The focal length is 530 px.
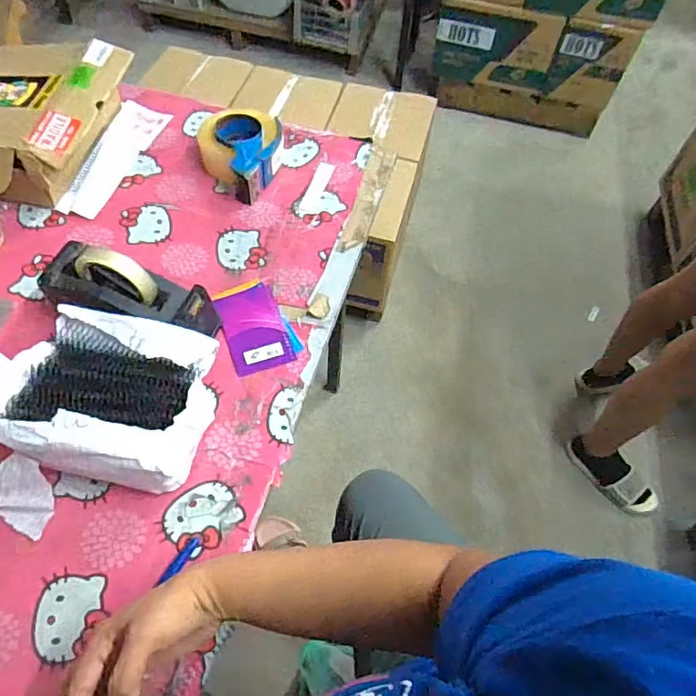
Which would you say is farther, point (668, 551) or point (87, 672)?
point (668, 551)

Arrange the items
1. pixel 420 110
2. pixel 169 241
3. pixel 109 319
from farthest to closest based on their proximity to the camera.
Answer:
pixel 420 110 > pixel 169 241 > pixel 109 319

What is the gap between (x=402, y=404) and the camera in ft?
4.77

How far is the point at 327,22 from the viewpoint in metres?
1.97

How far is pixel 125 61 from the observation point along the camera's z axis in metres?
0.84

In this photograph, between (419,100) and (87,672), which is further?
(419,100)

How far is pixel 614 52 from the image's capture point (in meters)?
1.69

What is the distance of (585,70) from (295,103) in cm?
99.9

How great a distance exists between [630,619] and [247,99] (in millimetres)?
1540

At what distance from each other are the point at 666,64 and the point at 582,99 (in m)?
0.64

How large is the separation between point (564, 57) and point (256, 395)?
1725 millimetres

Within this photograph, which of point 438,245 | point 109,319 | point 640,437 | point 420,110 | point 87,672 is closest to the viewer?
point 87,672

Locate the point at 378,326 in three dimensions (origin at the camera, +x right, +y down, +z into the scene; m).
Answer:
(0.090, -0.063, 1.547)

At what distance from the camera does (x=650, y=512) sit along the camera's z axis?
1331mm

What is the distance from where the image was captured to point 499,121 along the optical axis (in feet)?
6.48

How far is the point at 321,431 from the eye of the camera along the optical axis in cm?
137.8

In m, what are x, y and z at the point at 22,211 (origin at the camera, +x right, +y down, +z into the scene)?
(-0.495, -0.208, 0.800)

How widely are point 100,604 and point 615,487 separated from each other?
1252 mm

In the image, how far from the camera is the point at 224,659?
1.10m

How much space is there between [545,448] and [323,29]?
170.2 centimetres

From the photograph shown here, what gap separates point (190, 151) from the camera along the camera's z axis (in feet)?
2.94

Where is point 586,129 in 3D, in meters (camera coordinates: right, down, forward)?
(0.835, -0.765, 1.841)

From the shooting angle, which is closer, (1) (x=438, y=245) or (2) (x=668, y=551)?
(2) (x=668, y=551)
